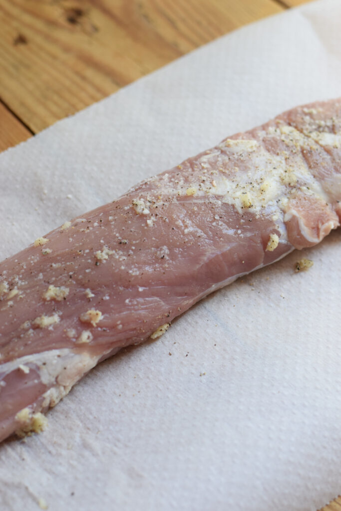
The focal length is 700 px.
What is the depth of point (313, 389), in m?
0.262
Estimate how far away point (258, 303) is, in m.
0.285
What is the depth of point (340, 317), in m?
0.281
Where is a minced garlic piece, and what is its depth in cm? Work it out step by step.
Location: (30, 422)
Opposite edges: (19, 423), (47, 421)
Size in the image = √((47 - 19)² + (423 - 421)²) = 28 px
True size ≈ 1.0 cm
Distance from the camera = focal length × true size / size in the image = 700 × 1.0 / 28 = 25.0 cm
